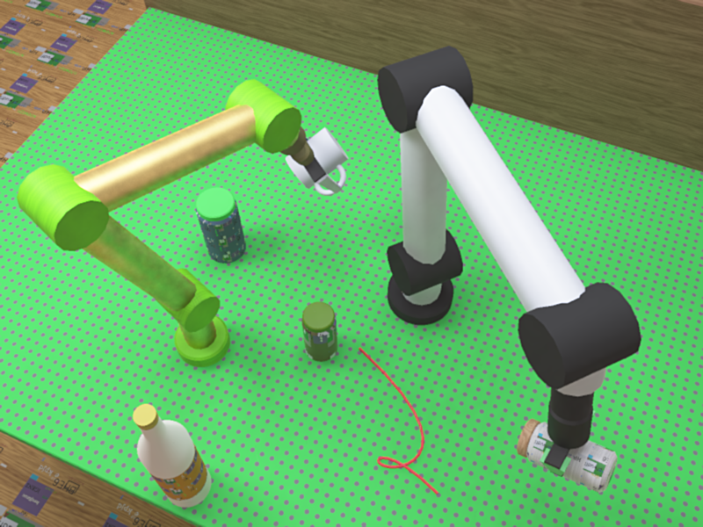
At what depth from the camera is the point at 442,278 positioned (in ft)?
4.247

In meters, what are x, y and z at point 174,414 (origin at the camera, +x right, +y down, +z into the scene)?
(-0.310, 0.264, 1.297)

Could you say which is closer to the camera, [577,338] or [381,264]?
[577,338]

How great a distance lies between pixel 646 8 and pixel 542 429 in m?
0.815

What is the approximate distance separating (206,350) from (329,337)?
230 millimetres

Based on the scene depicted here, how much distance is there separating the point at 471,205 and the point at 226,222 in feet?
1.861

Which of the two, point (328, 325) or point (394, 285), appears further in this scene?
point (394, 285)

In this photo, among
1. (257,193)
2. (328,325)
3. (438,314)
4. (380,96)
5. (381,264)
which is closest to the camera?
(380,96)

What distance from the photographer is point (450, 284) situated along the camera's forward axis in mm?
1399

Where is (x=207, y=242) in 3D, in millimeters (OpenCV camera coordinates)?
(-276, -40, 1423)

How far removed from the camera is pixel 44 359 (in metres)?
1.358

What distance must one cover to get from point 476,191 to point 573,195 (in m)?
0.698

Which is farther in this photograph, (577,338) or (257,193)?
(257,193)

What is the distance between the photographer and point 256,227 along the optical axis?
152.1 centimetres

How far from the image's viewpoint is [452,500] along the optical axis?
47.64 inches

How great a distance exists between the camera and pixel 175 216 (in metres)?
1.538

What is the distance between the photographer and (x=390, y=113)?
1.059 m

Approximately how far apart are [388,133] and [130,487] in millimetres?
911

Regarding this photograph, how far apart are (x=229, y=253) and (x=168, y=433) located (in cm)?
48.2

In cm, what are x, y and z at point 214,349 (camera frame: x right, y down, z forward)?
(-24.5, 15.4, 132.8)

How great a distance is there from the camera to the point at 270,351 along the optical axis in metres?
1.363

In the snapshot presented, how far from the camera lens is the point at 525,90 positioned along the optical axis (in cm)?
161.9

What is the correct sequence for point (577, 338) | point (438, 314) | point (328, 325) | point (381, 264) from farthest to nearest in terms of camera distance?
point (381, 264)
point (438, 314)
point (328, 325)
point (577, 338)
